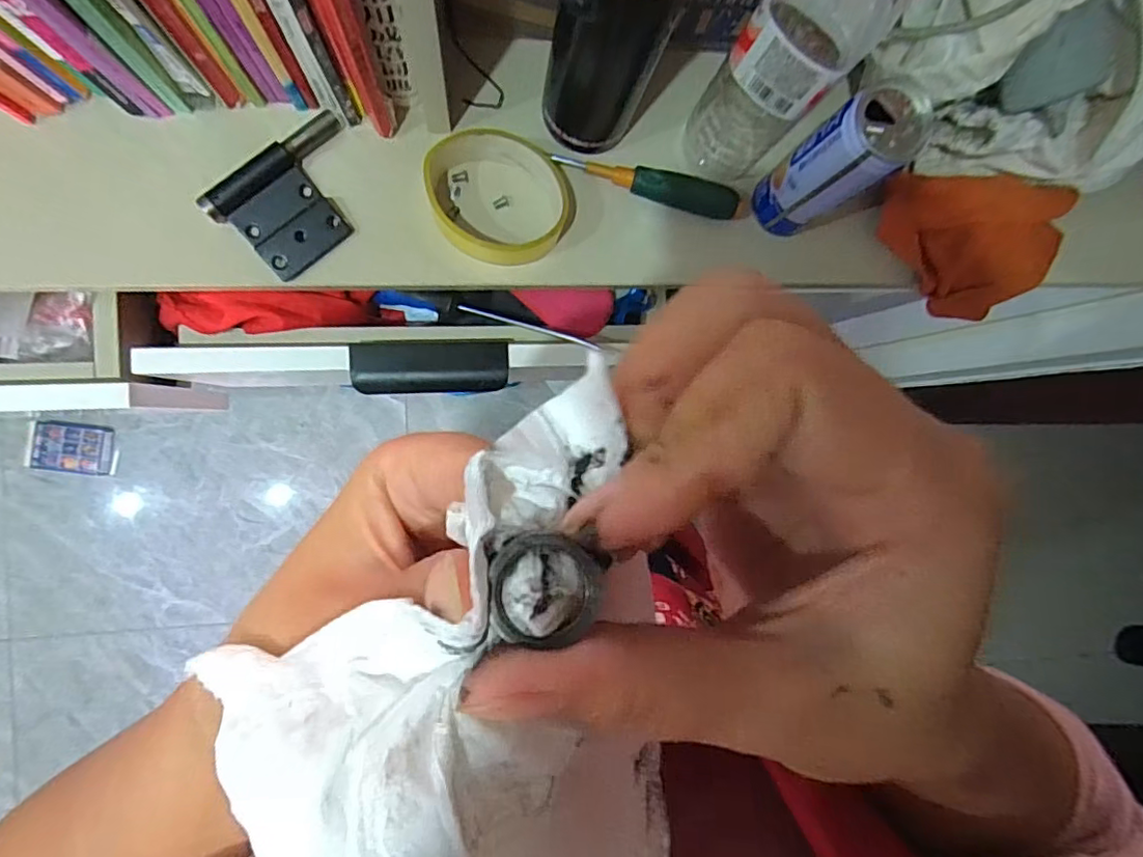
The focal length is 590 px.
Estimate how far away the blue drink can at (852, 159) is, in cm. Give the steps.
Edge pixels: (764, 230), (918, 91)
Real span ≈ 14.3 cm
Span in the image = √((918 − 764)² + (230 − 91)²) = 207 px
Depth = focal length × real span / span in the image = 590 × 14.3 / 207 = 40.8 cm
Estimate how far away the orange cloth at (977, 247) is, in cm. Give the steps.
Edge pixels: (876, 234), (1062, 234)
Real span ≈ 15.3 cm
Span in the image = 1062 − 876 = 186 px
Depth = focal length × real span / span in the image = 590 × 15.3 / 186 = 48.5 cm
